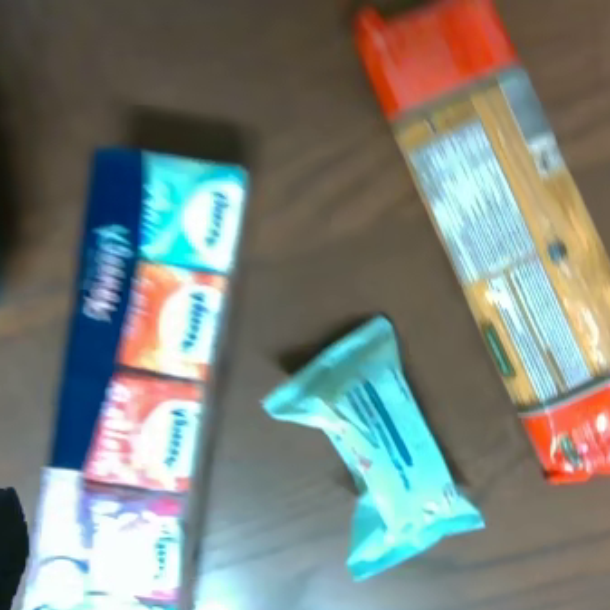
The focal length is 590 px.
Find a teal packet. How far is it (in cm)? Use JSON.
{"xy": [371, 444], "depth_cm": 30.3}
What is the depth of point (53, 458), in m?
0.28
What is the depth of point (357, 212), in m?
0.35
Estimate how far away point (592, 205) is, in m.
0.36
